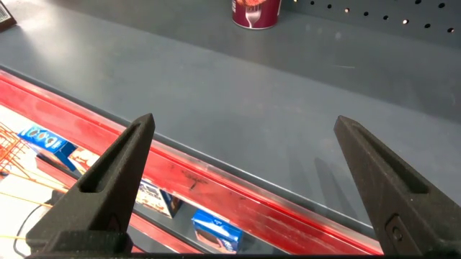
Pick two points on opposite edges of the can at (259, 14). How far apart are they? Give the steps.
Physical span ≈ 10.7 cm
Edge pixels: (233, 14), (278, 14)
Span in the image = 278 − 233 = 45 px
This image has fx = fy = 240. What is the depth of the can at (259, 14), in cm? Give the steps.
Distance from the camera = focal length × physical span / span in the image = 240 × 10.7 / 45 = 57.1 cm
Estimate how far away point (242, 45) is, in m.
0.50
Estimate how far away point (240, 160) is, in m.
0.31
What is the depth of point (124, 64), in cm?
45.0
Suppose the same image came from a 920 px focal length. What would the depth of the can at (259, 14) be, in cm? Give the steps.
Distance from the camera = focal length × physical span / span in the image = 920 × 10.7 / 45 = 218.8 cm
